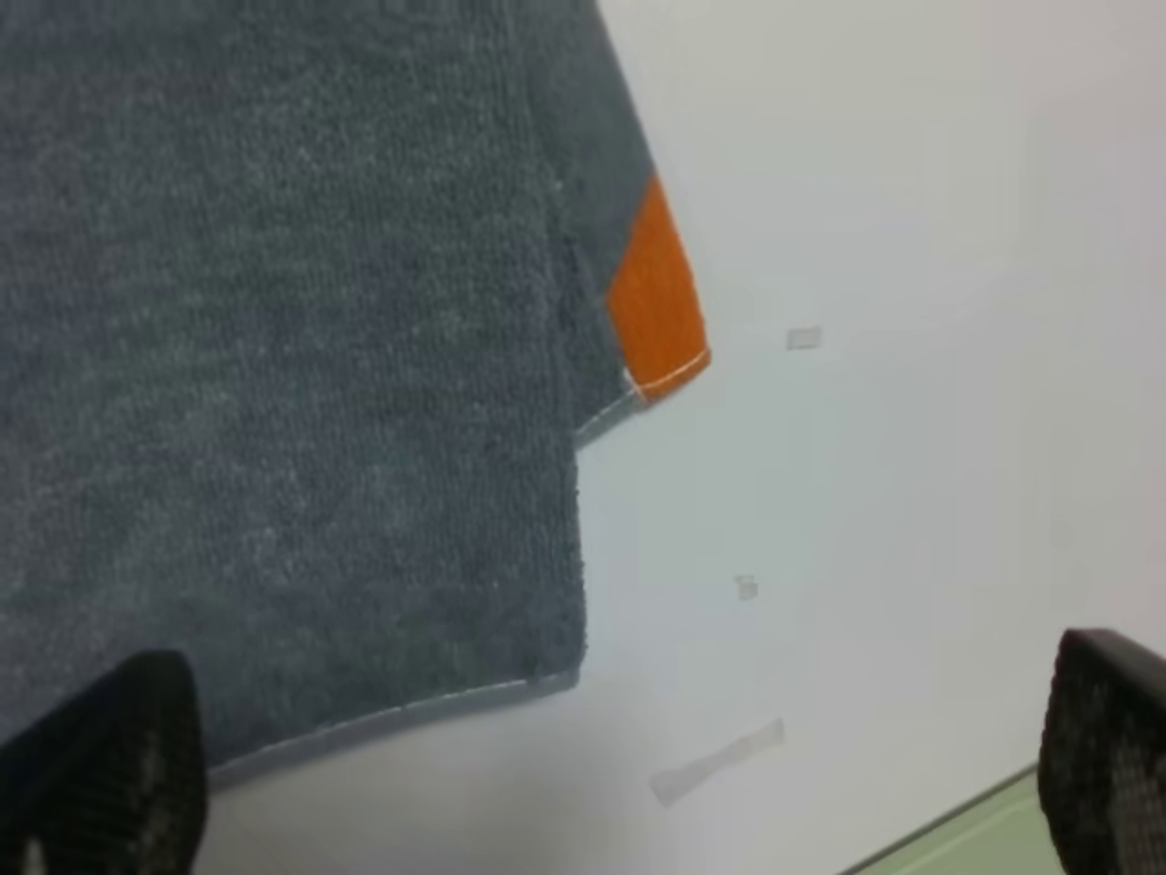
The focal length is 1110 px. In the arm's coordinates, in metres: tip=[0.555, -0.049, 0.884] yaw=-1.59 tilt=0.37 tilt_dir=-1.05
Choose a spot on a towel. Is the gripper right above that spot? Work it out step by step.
Towel: pixel (294, 365)
Going straight down, the gripper lands at: (386, 450)
Gap right in the picture ≈ -0.019 m
Gap up in the picture ≈ 0.020 m
Picture right, in the arm's axes = (cos(yaw), sin(yaw)) = (cos(-1.59), sin(-1.59)) = (-0.019, -1.000)
Picture up, in the arm's axes = (-sin(yaw), cos(yaw)) = (1.000, -0.019)
Move = gap right × picture right + gap up × picture up = -0.019 × (-0.019, -1.000) + 0.020 × (1.000, -0.019) = (0.020, 0.019) m
New position = tip + move = (0.555, -0.049) + (0.020, 0.019) = (0.575, -0.030) m
Distance to move = √(0.020² + 0.019²) = 0.028 m
Lined up (within 0.02 m)? 0.028 ≥ 0.02, so no
